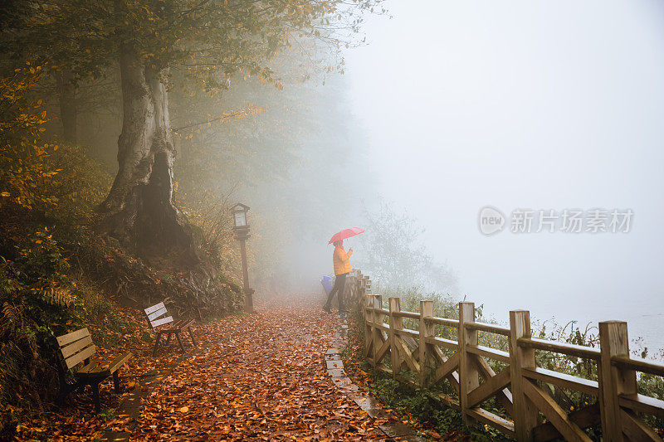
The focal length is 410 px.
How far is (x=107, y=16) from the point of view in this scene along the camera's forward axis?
9.69 meters

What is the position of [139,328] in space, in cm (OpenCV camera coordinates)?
(-407, 228, 873)

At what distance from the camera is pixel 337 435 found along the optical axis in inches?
174

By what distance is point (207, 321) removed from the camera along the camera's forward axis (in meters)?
11.5

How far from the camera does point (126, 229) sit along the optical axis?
35.3 ft

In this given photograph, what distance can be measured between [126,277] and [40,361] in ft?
17.0

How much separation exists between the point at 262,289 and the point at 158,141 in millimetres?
16655

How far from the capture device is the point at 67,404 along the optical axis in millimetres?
4980

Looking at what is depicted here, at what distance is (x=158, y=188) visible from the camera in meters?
11.9

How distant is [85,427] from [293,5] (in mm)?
10471

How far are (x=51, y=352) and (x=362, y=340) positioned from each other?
5590 mm

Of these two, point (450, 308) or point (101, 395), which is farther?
point (450, 308)

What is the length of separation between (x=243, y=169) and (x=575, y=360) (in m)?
21.7

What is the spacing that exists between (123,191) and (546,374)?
10615mm

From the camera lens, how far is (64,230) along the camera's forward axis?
9047mm

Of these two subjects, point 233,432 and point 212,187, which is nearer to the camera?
point 233,432

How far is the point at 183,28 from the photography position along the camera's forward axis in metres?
10.0

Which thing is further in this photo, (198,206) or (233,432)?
(198,206)

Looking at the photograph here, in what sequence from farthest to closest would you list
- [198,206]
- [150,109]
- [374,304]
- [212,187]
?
[212,187]
[198,206]
[150,109]
[374,304]

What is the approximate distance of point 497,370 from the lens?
5301 millimetres

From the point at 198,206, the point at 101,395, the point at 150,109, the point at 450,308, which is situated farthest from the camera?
the point at 198,206

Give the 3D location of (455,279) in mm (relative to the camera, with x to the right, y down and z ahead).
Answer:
(12091, 5700, 40594)

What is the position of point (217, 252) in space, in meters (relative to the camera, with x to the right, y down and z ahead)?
(-3.93, 1.08, 14.23)
